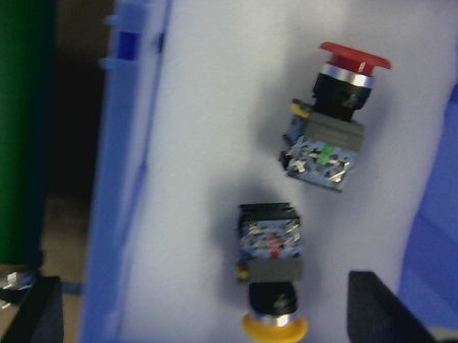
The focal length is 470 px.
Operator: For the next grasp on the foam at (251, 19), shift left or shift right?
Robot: right
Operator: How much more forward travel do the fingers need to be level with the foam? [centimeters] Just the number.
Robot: 15.6
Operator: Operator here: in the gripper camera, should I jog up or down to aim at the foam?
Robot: up
